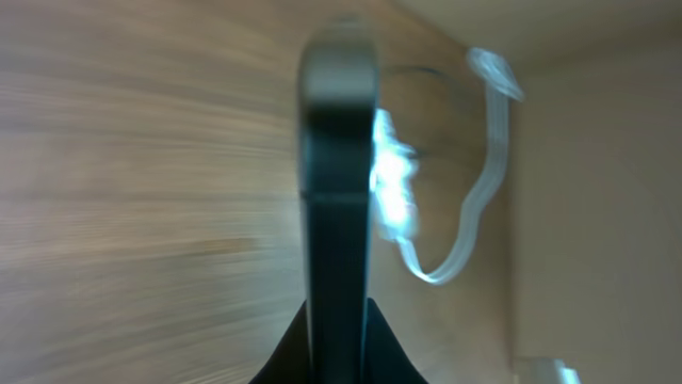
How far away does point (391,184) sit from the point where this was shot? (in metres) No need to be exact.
It's roughly 0.53 metres from the lens.

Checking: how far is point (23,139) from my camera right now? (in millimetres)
It's 260 millimetres away.

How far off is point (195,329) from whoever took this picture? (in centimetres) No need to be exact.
Somewhere near 34 centimetres.

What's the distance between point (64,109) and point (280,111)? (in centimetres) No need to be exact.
roughly 21 centimetres

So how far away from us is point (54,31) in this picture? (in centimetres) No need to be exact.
Approximately 27 centimetres.

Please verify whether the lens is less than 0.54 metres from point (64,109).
yes

